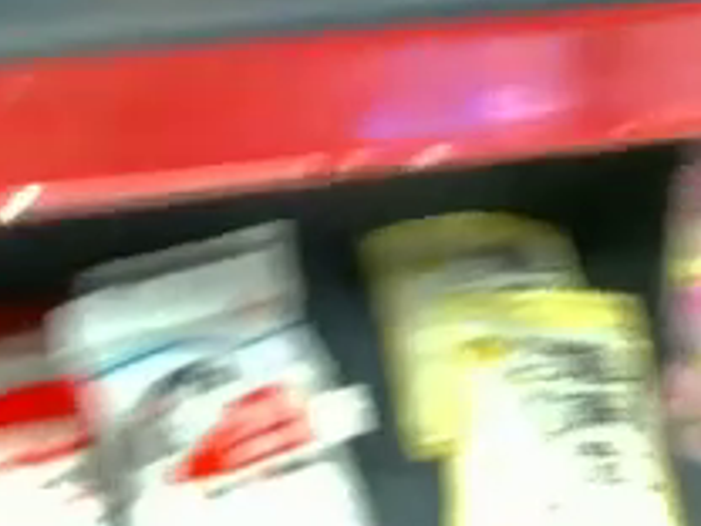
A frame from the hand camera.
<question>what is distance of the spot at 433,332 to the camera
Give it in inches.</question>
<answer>28.4 in, roughly.</answer>
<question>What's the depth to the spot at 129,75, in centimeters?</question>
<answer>That's 29.8 cm.</answer>
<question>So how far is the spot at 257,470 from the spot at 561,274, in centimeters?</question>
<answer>roughly 26.1 cm</answer>
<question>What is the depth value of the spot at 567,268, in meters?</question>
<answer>It's roughly 0.778 m from the lens.</answer>
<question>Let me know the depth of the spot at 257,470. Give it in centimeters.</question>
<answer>I'd estimate 63.1 cm.</answer>
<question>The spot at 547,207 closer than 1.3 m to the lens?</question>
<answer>yes</answer>
